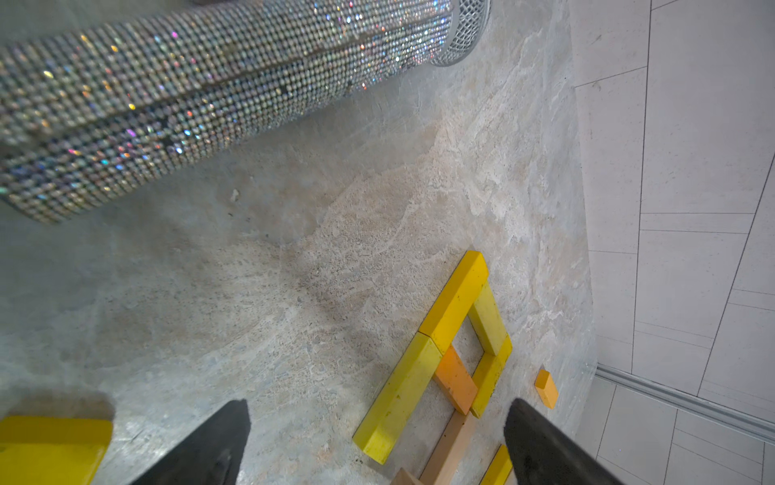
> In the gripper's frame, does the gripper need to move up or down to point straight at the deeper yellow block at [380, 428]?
Down.
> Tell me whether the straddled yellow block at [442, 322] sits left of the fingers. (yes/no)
No.
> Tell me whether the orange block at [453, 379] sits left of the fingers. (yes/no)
No.
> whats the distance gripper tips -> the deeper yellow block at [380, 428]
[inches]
About 4.3 inches.
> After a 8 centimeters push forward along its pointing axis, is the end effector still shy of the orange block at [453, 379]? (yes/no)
Yes.
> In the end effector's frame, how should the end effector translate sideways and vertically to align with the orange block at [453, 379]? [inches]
2.7 inches right and 4.5 inches down.
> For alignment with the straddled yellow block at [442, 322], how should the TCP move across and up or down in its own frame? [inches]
2.1 inches right and 2.2 inches down.
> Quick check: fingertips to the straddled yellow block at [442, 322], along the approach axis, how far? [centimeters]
About 10.9 centimeters.
